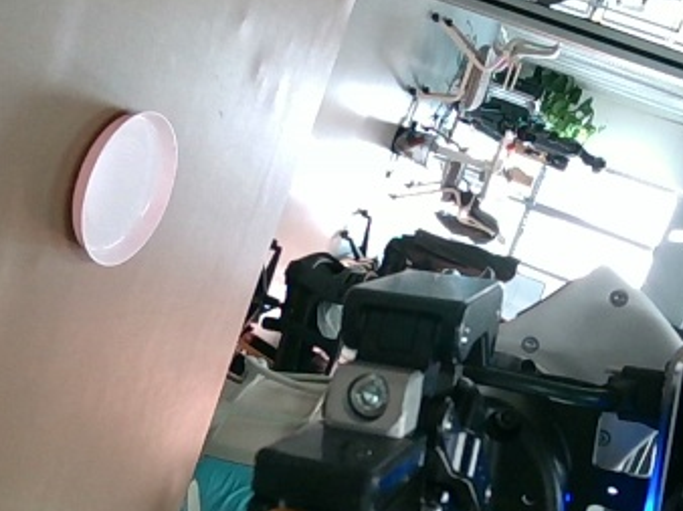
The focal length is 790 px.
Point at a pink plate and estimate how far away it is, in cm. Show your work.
Pixel: (124, 184)
Edges: (97, 264), (148, 112)
Size in the image = √((148 − 97)² + (264 − 112)²) = 160 px
True size ≈ 17.9 cm
Depth = focal length × true size / size in the image = 790 × 17.9 / 160 = 88.4 cm
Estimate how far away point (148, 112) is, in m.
0.881
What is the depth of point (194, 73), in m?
0.953
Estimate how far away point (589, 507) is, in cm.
22.3
